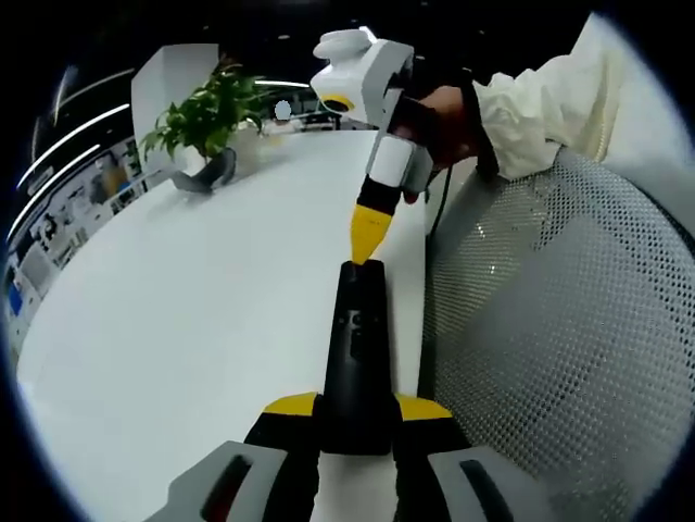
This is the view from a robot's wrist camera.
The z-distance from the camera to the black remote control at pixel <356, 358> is 11.7 centimetres.
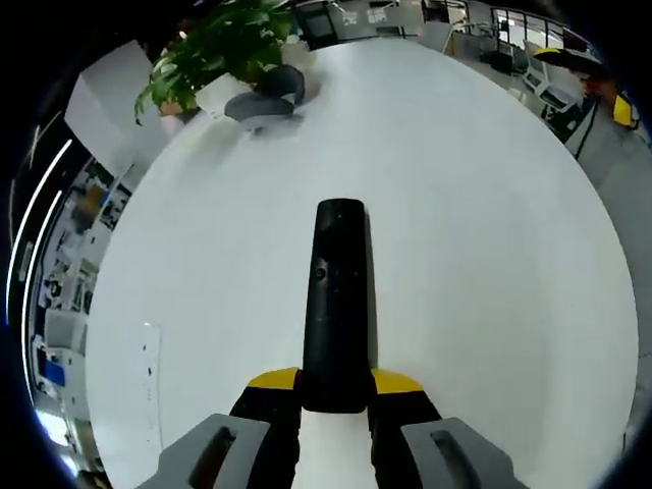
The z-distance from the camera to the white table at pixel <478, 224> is 14.3 centimetres.
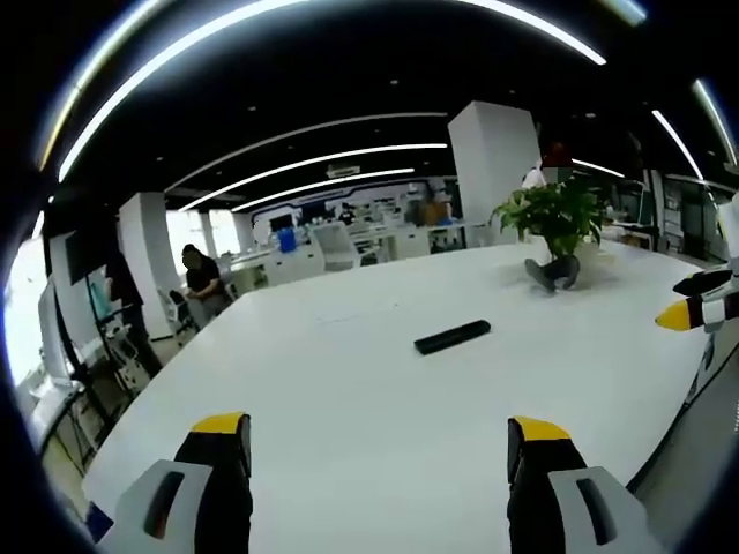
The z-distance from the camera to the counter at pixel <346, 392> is 33.6 centimetres.
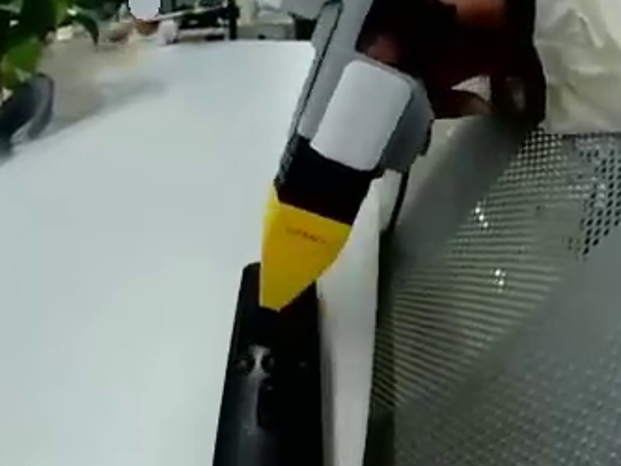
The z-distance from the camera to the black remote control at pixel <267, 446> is 11.4 centimetres.
